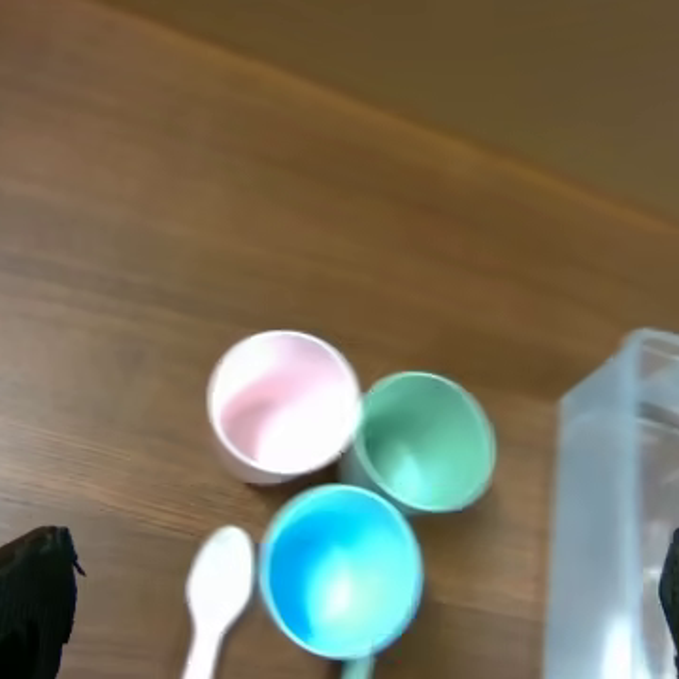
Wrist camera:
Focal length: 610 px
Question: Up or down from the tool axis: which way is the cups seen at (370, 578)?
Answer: Down

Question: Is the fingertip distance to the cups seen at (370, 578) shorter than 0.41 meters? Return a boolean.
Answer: True

